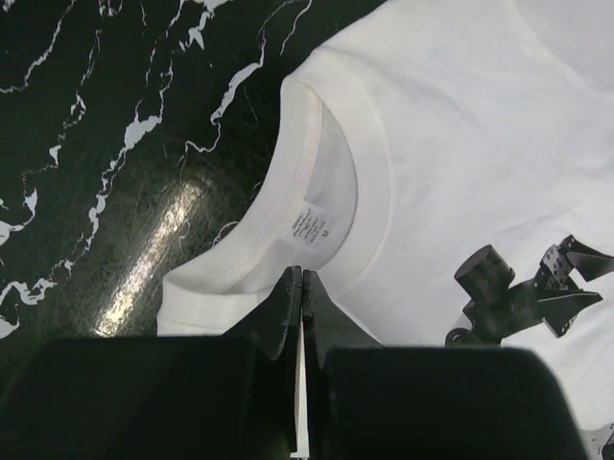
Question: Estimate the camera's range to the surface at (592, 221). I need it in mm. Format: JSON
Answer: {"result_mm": 285}

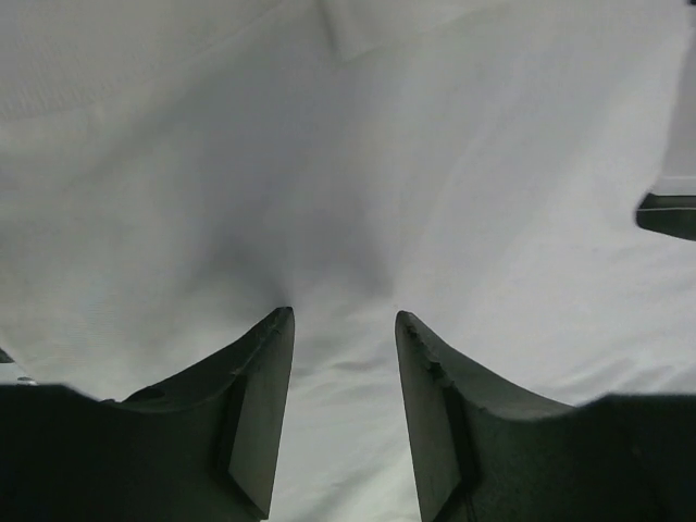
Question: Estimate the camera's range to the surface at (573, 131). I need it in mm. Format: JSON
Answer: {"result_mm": 144}

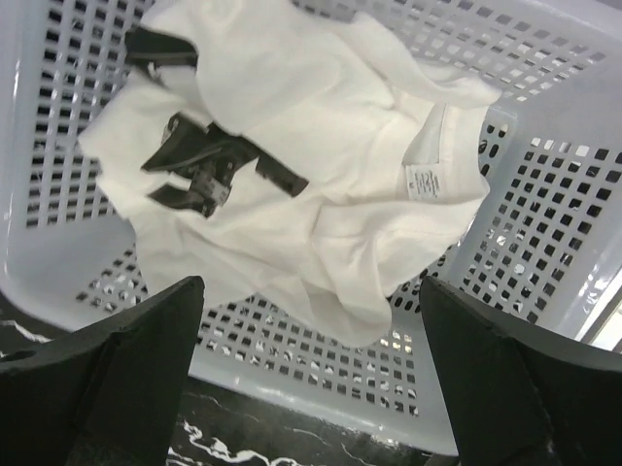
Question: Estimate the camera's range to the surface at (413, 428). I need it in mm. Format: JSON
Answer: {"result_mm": 248}

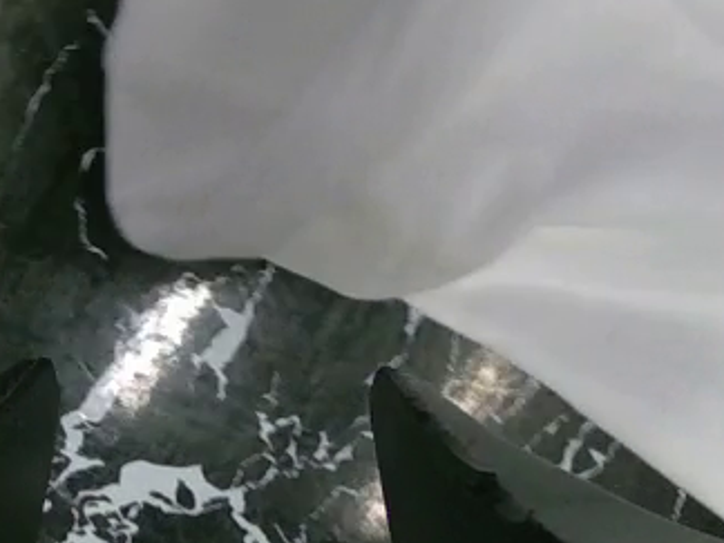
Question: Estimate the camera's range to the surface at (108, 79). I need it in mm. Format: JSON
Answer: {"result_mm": 153}

